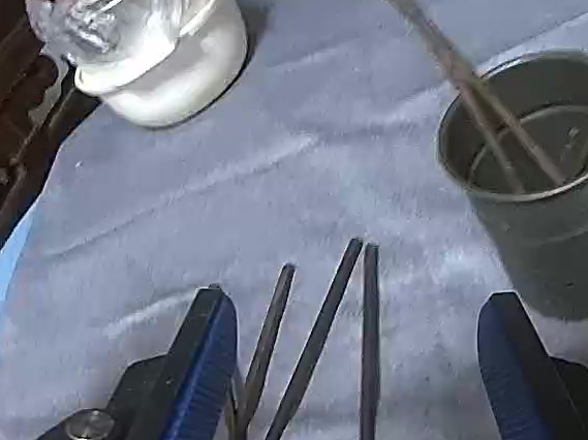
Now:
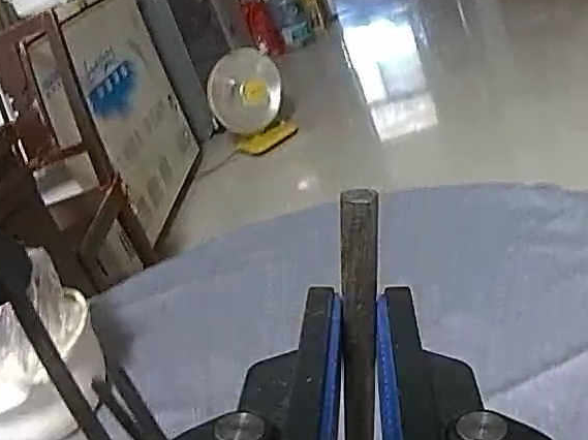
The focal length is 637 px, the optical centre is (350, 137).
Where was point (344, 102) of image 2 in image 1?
out of view
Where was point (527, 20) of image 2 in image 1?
out of view
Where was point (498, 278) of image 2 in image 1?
out of view
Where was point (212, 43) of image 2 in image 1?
out of view
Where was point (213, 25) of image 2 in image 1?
out of view
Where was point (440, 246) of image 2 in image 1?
out of view
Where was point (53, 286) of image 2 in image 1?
out of view
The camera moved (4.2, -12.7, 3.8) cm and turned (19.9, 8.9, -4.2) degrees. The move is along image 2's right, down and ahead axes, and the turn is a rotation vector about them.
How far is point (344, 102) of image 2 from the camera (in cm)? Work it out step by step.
Same point in image 1: out of view, so can't triangulate
Depth ≈ 297.2 cm
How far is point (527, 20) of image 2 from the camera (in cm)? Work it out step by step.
Same point in image 1: out of view, so can't triangulate
Depth ≈ 327.4 cm
